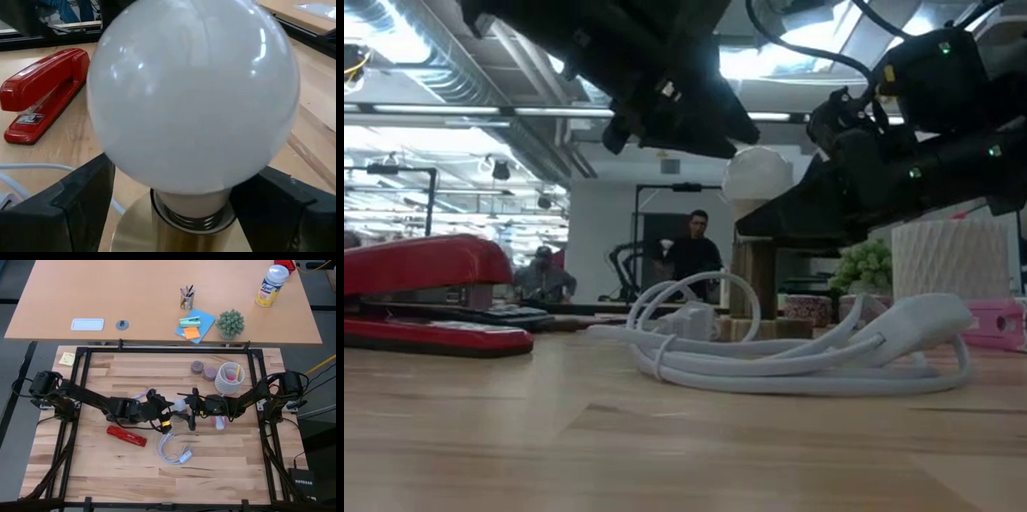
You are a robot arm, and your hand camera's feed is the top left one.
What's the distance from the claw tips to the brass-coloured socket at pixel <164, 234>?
3.0 centimetres away.
